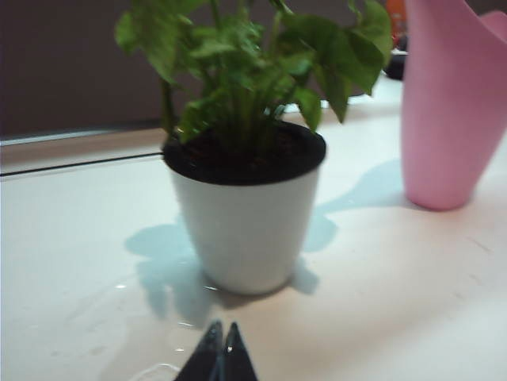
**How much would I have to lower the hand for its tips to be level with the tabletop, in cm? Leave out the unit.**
15.9

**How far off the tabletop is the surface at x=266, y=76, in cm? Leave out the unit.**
19.6

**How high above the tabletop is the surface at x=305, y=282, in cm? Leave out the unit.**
0.0

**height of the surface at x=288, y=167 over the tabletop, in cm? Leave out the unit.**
12.9

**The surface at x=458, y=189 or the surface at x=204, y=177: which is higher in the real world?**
surface at x=204, y=177

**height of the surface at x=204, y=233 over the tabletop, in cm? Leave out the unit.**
7.4

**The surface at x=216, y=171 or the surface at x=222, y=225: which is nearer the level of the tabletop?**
surface at x=222, y=225

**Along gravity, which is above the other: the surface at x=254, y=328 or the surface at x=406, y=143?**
surface at x=406, y=143

